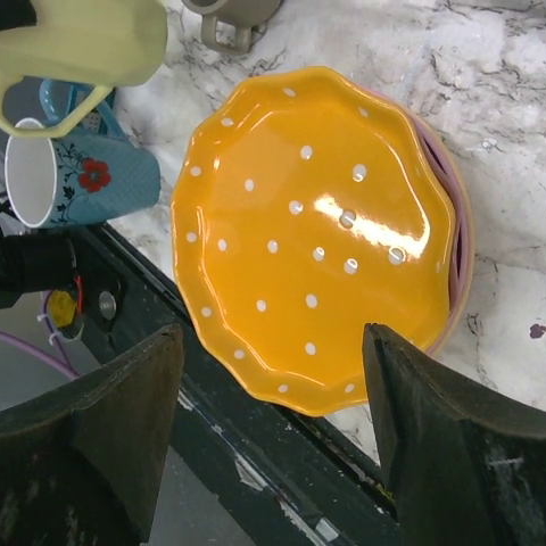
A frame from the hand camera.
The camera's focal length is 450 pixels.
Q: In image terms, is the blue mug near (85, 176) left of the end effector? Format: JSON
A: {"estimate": true}
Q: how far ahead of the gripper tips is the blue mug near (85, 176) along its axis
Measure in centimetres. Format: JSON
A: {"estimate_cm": 19.1}
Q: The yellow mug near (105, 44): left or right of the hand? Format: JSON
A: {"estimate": "left"}
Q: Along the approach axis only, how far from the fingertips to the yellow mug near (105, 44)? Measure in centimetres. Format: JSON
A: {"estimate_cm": 20.7}
